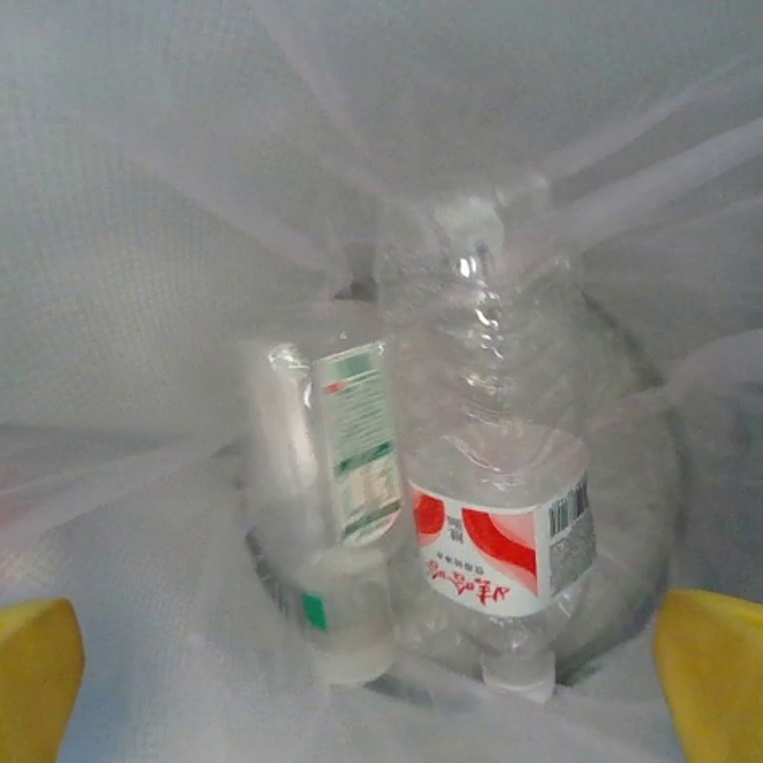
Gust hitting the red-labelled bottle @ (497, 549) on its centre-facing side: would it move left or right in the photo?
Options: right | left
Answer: right
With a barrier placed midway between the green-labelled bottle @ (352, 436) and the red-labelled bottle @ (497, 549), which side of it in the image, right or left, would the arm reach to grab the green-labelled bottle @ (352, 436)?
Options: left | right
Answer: left
